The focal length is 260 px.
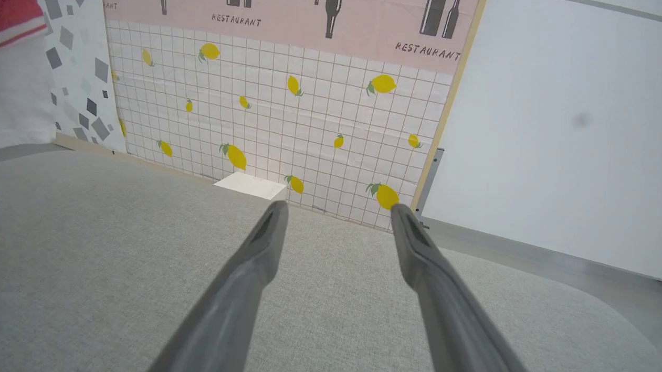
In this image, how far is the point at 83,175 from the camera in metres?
0.406

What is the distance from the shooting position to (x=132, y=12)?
87.3 cm

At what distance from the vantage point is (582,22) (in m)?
0.722

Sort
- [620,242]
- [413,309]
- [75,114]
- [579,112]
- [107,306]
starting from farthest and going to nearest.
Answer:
[75,114]
[620,242]
[579,112]
[413,309]
[107,306]

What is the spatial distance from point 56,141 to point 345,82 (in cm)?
147.8

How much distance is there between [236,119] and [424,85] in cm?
63.8

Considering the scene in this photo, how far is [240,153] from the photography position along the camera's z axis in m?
0.978

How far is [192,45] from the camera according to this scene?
86.5 centimetres

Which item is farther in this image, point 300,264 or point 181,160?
point 181,160

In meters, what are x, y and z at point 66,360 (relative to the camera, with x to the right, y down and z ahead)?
(-0.192, 0.127, 0.174)

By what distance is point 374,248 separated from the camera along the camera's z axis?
0.363 m

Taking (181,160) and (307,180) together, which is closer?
(307,180)

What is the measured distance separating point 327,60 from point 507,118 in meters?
0.630

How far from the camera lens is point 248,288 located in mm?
73

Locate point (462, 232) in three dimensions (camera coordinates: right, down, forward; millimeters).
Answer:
(539, 192, 1052)

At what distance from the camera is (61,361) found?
173 mm

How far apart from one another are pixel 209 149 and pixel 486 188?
1.071m

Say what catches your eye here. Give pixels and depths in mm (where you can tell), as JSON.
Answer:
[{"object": "gridded panel", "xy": [308, 118], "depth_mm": 857}, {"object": "worktop", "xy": [98, 234], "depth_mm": 288}, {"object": "garment", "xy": [14, 19]}]
